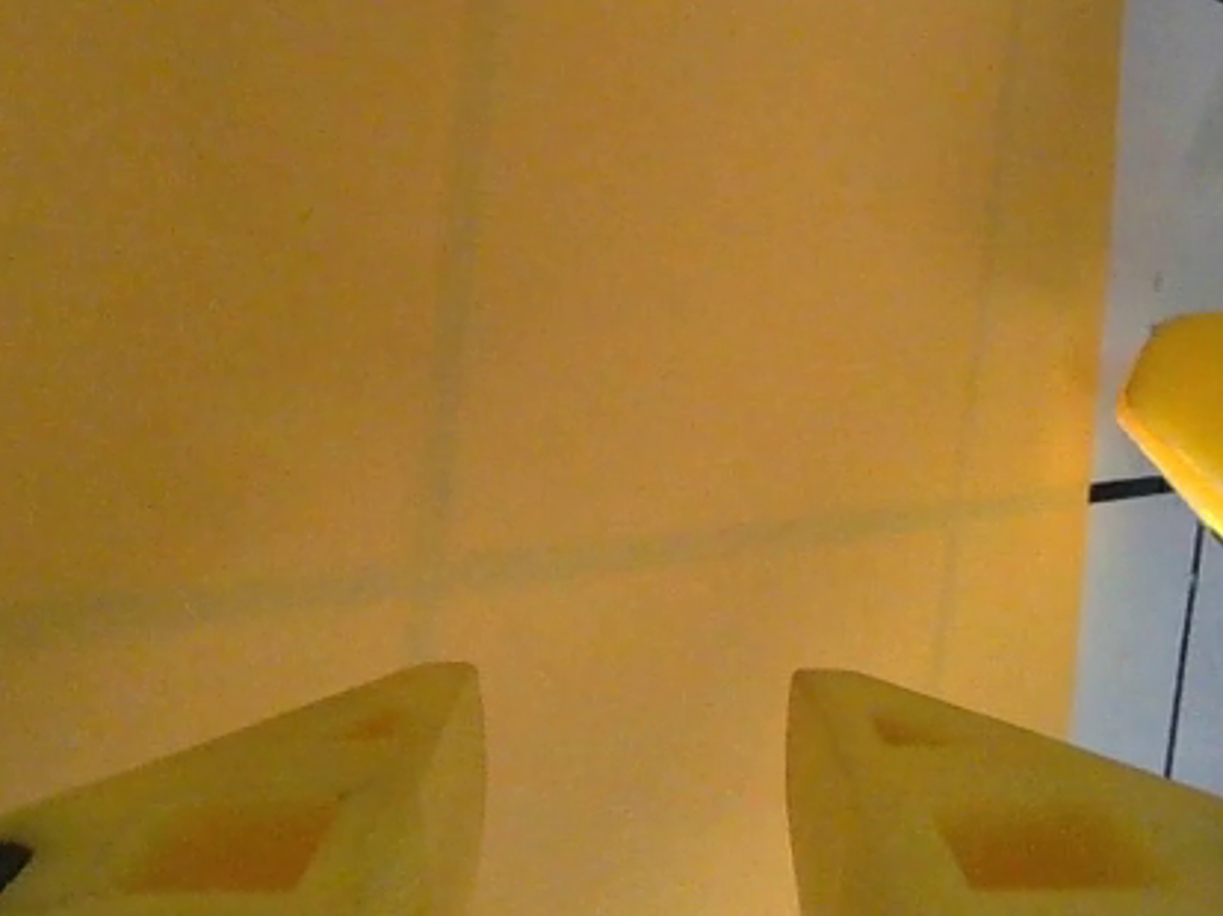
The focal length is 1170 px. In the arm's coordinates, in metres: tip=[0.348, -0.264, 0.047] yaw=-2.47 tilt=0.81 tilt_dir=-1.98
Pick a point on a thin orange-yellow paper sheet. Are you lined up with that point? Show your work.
Thin orange-yellow paper sheet: at (459, 104)
Going straight down, the gripper lands at: (393, 601)
Gap right in the picture ≈ 0.008 m
Gap up in the picture ≈ 0.051 m
Picture right, in the arm's axes = (cos(yaw), sin(yaw)) = (cos(-2.47), sin(-2.47)) = (-0.783, -0.622)
Picture up, in the arm's axes = (-sin(yaw), cos(yaw)) = (0.622, -0.783)
Move = gap right · picture right + gap up · picture up = 0.008 · (-0.783, -0.622) + 0.051 · (0.622, -0.783) = (0.025, -0.045) m
Goal = tip + move = (0.348, -0.264) + (0.025, -0.045) = (0.373, -0.309) m
Distance to move = √(0.025² + (-0.045)²) = 0.051 m
Lined up (within 0.02 m)? 0.051 ≥ 0.02, so no
